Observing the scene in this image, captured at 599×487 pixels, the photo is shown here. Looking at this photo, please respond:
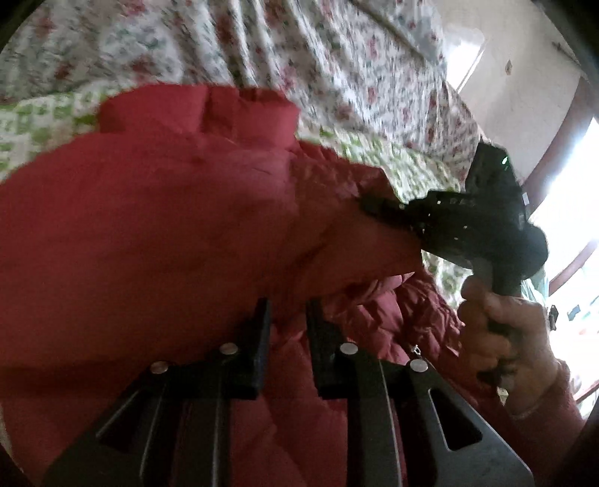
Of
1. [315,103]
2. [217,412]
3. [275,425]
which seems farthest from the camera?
[315,103]

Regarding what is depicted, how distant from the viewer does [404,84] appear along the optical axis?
16.47 inches

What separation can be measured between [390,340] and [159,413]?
20.0cm

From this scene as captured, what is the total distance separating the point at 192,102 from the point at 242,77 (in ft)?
0.40

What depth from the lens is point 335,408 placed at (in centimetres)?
13.8

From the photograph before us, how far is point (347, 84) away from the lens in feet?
1.21

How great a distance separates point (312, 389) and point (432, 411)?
0.372 feet

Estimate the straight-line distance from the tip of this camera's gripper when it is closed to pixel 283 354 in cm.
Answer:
4.7

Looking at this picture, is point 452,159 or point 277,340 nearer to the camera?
point 277,340

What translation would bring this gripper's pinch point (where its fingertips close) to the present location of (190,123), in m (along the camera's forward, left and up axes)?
(0.087, 0.111, 0.172)

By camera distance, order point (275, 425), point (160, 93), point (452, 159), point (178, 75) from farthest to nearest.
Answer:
point (452, 159)
point (178, 75)
point (160, 93)
point (275, 425)

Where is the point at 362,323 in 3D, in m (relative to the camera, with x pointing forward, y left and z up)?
(0.190, -0.065, -0.070)

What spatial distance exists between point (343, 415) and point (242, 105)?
0.34 meters

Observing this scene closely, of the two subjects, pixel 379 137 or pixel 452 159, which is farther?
pixel 452 159

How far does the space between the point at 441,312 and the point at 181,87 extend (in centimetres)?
40.9

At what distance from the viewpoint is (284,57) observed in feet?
0.92

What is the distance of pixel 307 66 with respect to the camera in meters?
0.30

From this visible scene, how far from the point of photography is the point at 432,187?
53.3 cm

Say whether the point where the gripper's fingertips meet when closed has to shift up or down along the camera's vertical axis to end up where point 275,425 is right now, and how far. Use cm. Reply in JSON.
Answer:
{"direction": "down", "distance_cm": 8.6}

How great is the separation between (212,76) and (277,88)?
4.49 inches

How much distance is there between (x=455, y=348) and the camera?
7.68 inches

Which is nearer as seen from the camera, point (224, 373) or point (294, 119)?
point (224, 373)

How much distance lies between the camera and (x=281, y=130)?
275 mm

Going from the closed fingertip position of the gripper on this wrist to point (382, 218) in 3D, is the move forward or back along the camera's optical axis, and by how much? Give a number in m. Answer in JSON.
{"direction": "forward", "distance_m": 0.053}

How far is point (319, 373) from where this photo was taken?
7.1cm

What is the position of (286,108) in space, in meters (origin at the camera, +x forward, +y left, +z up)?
(0.280, 0.002, 0.189)

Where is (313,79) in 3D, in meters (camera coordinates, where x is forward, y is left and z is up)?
(0.326, -0.043, 0.289)
